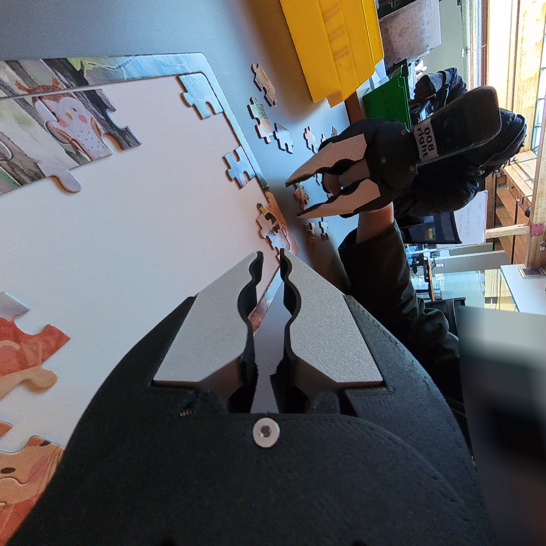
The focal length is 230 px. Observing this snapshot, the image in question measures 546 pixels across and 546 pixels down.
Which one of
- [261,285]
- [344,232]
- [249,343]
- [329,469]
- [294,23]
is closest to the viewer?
[329,469]

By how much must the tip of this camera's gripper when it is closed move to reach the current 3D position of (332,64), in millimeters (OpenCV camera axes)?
(92, -304, 197)

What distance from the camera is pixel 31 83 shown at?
0.107m

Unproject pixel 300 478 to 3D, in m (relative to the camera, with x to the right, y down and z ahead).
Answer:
(0.005, 0.039, 0.044)

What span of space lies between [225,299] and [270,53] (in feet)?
1.160

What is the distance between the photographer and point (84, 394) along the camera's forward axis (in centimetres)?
11.1

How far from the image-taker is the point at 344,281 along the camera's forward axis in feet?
1.460

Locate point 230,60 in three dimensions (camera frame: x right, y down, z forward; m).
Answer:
(-0.043, -0.211, 0.228)

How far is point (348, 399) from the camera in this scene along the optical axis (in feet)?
0.198

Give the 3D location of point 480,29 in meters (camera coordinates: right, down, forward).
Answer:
(3.954, -4.648, 4.366)

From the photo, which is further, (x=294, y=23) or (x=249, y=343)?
(x=294, y=23)

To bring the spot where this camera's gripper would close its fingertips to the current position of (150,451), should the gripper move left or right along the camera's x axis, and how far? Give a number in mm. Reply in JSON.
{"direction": "left", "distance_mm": 25}

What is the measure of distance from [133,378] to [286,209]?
256mm

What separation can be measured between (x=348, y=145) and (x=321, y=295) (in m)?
0.216

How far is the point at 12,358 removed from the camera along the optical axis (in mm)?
94

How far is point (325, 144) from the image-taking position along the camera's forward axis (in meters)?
0.244

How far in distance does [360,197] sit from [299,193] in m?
0.094

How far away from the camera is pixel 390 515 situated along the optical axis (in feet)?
0.130

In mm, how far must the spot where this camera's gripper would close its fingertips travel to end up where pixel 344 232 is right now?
362

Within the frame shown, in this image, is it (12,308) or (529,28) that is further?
(529,28)

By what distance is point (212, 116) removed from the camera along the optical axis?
0.200m

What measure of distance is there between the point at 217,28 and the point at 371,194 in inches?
8.72

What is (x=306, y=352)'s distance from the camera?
7.2 centimetres

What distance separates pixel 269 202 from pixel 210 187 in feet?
0.276

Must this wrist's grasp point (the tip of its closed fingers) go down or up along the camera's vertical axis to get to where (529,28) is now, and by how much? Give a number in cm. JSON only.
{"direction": "up", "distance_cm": 442.1}

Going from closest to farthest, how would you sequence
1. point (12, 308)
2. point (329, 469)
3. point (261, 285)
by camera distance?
point (329, 469), point (12, 308), point (261, 285)

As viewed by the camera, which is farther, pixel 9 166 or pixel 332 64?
pixel 332 64
